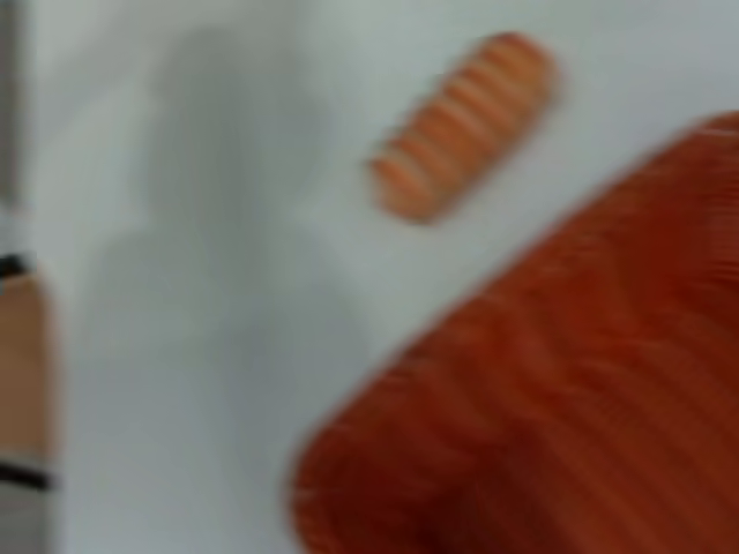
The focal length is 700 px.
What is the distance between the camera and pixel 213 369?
42.7 centimetres

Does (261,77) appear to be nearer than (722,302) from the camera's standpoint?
No

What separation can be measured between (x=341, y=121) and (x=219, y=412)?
0.21 meters

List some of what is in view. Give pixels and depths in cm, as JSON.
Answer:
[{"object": "long bread", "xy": [462, 126], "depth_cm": 42.0}, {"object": "orange basket", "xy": [554, 394], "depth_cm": 36.8}]

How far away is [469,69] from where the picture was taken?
43.1cm

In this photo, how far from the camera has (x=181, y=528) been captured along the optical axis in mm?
391

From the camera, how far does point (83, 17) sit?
1.920 ft

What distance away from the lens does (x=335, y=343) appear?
41.7cm

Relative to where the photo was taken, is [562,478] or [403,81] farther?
[403,81]

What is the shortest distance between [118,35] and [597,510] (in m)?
0.49

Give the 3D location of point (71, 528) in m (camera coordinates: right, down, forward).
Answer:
(-0.176, 0.143, 0.405)

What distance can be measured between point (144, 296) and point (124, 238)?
5.0cm

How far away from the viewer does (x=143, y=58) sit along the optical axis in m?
0.55

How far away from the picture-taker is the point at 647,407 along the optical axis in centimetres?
35.9

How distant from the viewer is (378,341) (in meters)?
0.41

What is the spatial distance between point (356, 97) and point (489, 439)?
25.9 cm

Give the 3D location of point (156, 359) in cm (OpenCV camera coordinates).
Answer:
(-13.8, 5.0, 43.8)
